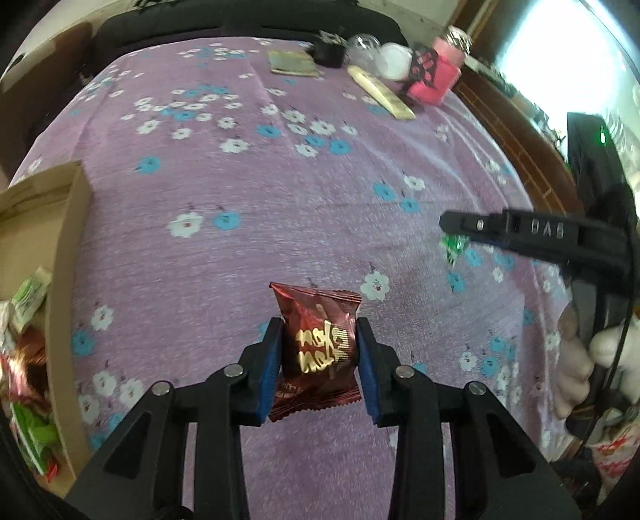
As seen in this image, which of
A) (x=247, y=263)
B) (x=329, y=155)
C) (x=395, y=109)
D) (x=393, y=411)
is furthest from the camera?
(x=395, y=109)

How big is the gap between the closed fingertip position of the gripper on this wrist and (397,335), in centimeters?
6.8

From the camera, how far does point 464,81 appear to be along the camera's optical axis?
0.82 meters

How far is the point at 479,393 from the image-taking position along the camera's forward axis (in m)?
0.06

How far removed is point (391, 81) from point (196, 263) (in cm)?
48.3

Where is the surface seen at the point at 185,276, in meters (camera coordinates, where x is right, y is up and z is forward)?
(-0.086, -0.008, 0.144)

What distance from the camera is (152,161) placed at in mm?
173

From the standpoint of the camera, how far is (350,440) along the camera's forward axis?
124 millimetres

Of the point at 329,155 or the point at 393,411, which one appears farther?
the point at 329,155

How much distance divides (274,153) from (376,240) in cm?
12.0

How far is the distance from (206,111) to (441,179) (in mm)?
284

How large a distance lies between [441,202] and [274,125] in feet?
0.65

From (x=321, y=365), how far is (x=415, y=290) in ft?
0.40

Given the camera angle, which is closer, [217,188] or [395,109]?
[217,188]

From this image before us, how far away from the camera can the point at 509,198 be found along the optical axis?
29.3 centimetres

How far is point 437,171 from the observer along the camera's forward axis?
0.867 feet

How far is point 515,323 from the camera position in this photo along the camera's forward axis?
7.80 inches

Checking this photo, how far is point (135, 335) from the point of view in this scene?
0.12m

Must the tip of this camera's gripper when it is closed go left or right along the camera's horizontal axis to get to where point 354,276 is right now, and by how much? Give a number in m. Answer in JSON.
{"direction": "right", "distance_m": 0.026}

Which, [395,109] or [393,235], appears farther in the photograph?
[395,109]

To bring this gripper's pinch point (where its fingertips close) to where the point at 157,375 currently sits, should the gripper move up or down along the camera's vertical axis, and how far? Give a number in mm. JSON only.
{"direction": "down", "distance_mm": 32}

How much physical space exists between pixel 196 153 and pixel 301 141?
0.10 meters

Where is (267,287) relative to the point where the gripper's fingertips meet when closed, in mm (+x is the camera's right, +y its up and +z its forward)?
(-32, 20, 26)

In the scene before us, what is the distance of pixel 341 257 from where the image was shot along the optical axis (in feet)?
0.59

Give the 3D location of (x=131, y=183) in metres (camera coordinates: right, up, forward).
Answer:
(-0.161, 0.070, 0.160)

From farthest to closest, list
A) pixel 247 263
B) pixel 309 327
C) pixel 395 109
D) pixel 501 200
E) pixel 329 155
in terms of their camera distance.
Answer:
pixel 395 109 → pixel 501 200 → pixel 329 155 → pixel 247 263 → pixel 309 327

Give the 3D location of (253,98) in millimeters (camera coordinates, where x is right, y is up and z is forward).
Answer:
(-78, 199, 241)
